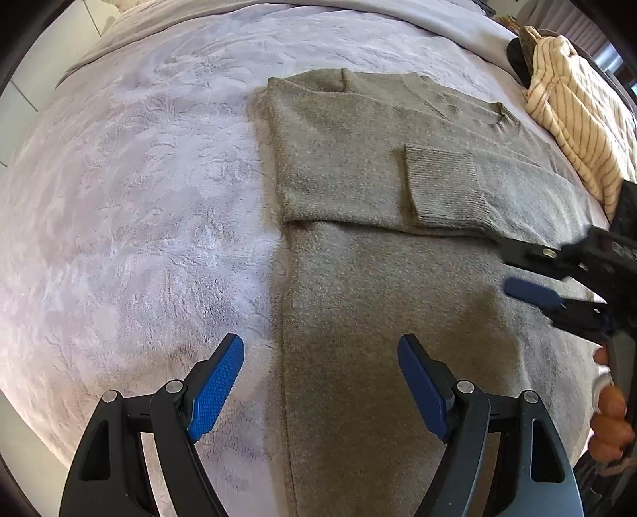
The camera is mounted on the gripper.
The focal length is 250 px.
### Estimate, in the real 3D scene, the distance from point x=363, y=465 to point x=411, y=68. (Unit: millimetres) Digits only.
443

### Need depth of point x=411, y=68 from the camera. (Unit: millimetres) Digits only.
236

### Determine whether point x=167, y=263 is positioned at a distance of less than 94 millimetres from the camera. True or false?
false

### distance camera point x=329, y=304
(Unit: millimetres) Digits only.
169

### Tell me how far it is between point x=329, y=304 and point x=167, y=263. (Unit: millimetres) Digits only.
129

### How much distance separates the camera from point x=363, y=465? (Unit: millimetres) Digits only.
142

